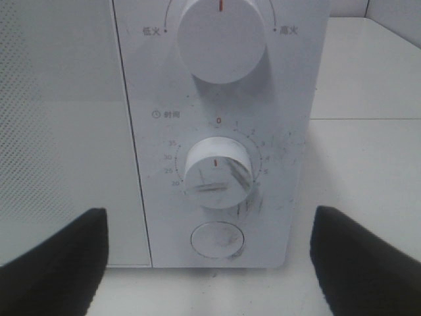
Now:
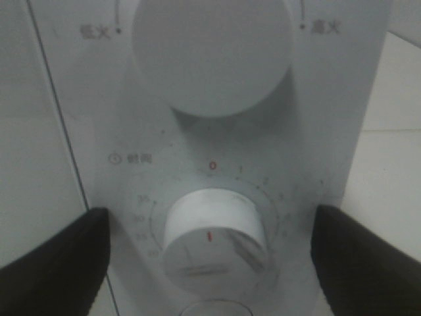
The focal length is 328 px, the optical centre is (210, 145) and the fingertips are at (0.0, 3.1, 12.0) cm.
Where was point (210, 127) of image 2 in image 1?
[218, 94]
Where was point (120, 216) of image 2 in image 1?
[155, 155]
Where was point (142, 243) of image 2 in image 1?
[169, 176]
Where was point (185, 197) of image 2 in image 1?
[200, 142]
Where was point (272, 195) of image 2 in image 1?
[257, 142]
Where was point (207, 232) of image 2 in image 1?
[214, 160]
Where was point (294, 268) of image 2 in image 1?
[272, 198]
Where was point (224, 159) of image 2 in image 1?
[226, 116]
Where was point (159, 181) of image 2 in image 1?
[183, 130]
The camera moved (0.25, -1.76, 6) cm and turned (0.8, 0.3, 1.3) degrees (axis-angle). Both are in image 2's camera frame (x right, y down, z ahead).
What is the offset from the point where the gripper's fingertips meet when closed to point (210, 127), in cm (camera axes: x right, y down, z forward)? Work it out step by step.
Match in image 1: (218, 94)
Lens distortion: small
With the camera's turn undone = (218, 94) rotated by (-0.8, -0.3, -1.3) degrees = (215, 99)
Shift in y = 99 - 127 = -28 px
Pixels from centre = 99 - 145 = -46 px
Depth = (focal length * move down - pixels from centre * move ahead) / shift = (328 * (-1.76) - (-46) * 6) / (-28) = (-577.28 - (-276)) / (-28) = -301.28 / (-28) = 10.8 cm
Right of the camera = (x - centre x) * depth / focal length = (210 - 210) * 10.8 / 328 = 0.0 cm
Down from the camera = (y - centre y) * depth / focal length = (127 - 145) * 10.8 / 328 = -0.6 cm
From the fingertips = (right, down, depth) - fingertips = (0.0, -0.6, 10.8) - (0.0, 3.1, 12.0) = (0.0, -3.7, -1.2) cm
Between the fingers? no
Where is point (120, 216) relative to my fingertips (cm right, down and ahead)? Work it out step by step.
Match in image 1: (155, 155)
Lens distortion: small
With the camera's turn undone = (155, 155) rotated by (-0.8, -0.3, -1.3) degrees = (153, 161)
Shift in y = 161 - 216 = -55 px
Pixels from centre = 161 - 145 = 16 px
Depth = (focal length * move down - pixels from centre * move ahead) / shift = (328 * (-1.76) - 16 * 6) / (-55) = (-577.28 - 96) / (-55) = -673.28 / (-55) = 12.2 cm
Right of the camera = (x - centre x) * depth / focal length = (120 - 210) * 12.2 / 328 = -3.3 cm
Down from the camera = (y - centre y) * depth / focal length = (216 - 145) * 12.2 / 328 = 2.6 cm
From the fingertips = (right, down, depth) - fingertips = (-3.3, 2.6, 12.2) - (0.0, 3.1, 12.0) = (-3.3, -0.5, 0.2) cm
Between the fingers? maybe
